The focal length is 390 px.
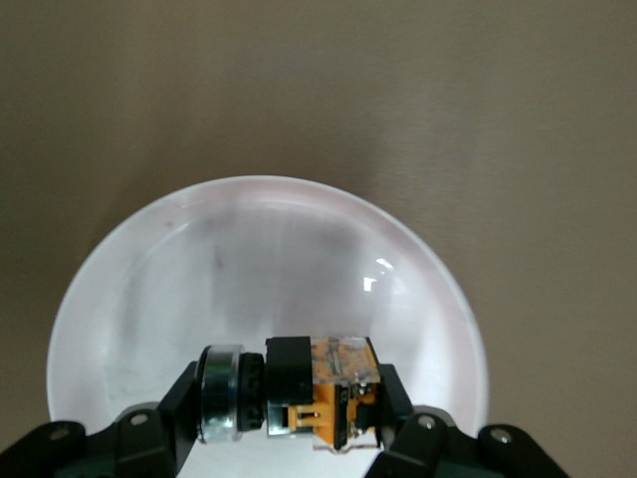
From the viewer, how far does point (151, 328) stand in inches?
6.93

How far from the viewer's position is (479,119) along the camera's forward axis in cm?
16.9

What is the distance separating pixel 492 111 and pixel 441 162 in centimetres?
3.1

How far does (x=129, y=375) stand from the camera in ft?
0.58

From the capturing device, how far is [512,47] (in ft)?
0.54

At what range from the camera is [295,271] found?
173mm

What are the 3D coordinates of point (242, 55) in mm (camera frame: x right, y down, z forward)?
(-34, -81, 167)

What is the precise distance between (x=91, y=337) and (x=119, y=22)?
0.14 m

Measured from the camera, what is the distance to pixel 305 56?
0.17 meters

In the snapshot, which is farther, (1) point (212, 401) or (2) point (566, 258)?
(2) point (566, 258)

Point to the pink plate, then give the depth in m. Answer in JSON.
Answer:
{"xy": [259, 270], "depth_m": 0.173}

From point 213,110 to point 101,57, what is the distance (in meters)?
0.05

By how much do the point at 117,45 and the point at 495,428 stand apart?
204mm

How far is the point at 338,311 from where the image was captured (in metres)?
0.17

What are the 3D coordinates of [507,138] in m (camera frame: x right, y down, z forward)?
(0.082, -0.045, 0.169)

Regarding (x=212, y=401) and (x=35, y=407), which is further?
(x=35, y=407)

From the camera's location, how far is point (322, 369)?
5.23 inches

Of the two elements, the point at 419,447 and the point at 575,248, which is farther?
the point at 575,248
